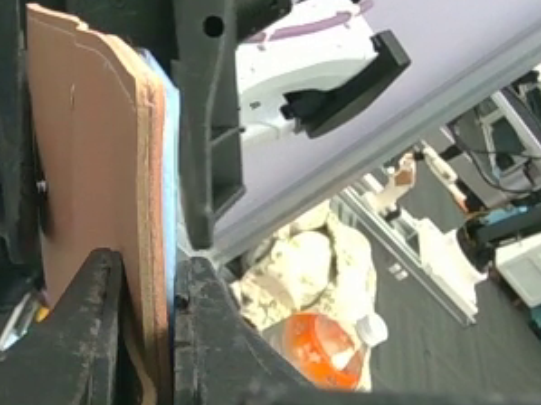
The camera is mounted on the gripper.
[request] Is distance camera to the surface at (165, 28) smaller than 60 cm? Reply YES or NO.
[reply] YES.
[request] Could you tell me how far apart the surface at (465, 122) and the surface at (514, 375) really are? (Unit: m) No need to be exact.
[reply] Roughly 3.48 m in a straight line.
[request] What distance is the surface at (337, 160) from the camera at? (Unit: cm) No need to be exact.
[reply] Roughly 95 cm.
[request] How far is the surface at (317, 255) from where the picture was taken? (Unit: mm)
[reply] Somewhere near 1053 mm.
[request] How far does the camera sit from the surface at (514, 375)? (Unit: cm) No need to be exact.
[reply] About 424 cm from the camera.
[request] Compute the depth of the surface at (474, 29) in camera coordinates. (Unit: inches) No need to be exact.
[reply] It's 33 in away.
